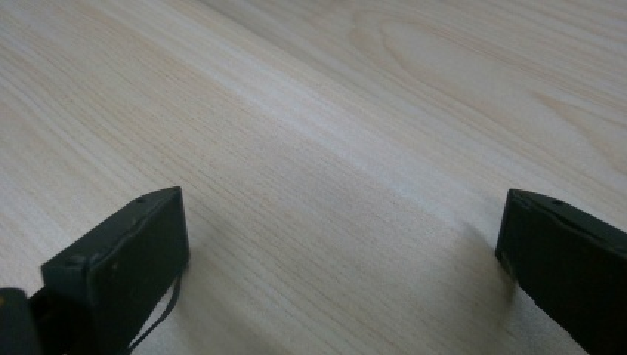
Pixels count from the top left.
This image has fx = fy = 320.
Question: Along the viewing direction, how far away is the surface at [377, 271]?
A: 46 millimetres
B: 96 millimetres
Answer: B

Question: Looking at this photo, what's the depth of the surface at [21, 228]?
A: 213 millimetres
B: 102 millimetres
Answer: B

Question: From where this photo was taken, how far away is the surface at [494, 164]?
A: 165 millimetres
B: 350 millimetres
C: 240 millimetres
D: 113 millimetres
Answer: D

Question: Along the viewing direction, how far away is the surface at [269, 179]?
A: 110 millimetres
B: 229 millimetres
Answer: A

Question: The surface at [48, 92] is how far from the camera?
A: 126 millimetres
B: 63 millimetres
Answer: A

